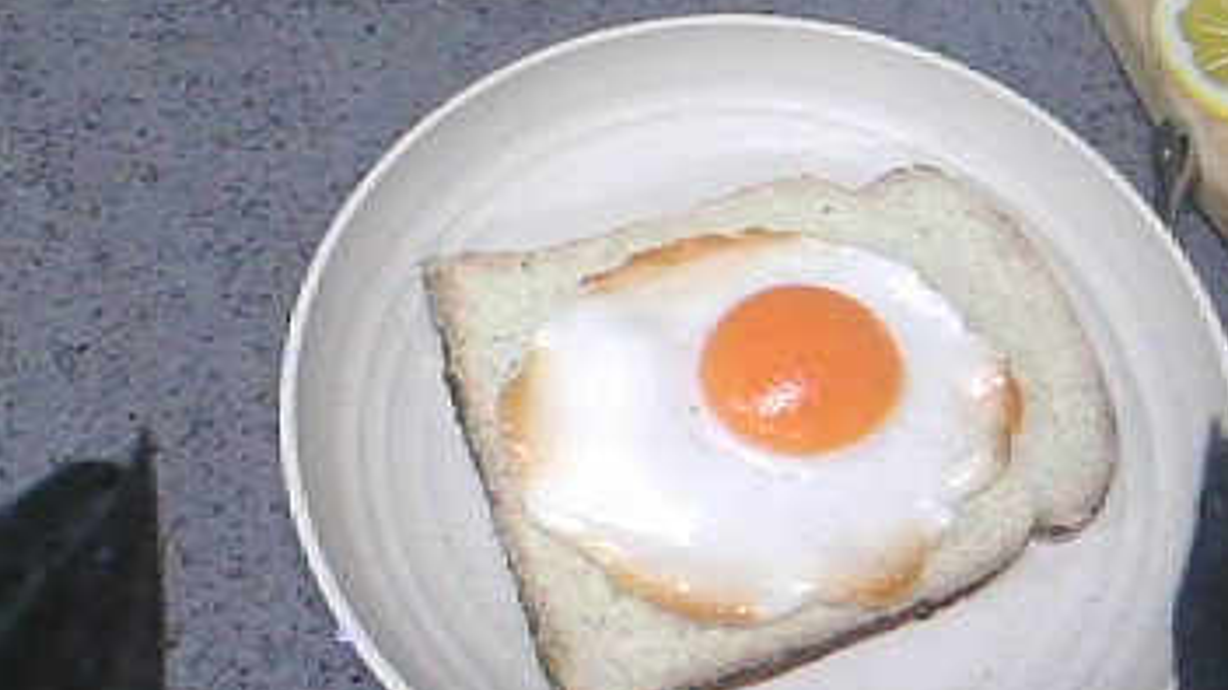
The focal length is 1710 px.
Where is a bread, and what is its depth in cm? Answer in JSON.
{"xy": [627, 660], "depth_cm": 32.5}
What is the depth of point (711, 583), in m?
0.330
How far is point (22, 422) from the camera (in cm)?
36.8
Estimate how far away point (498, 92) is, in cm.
39.9
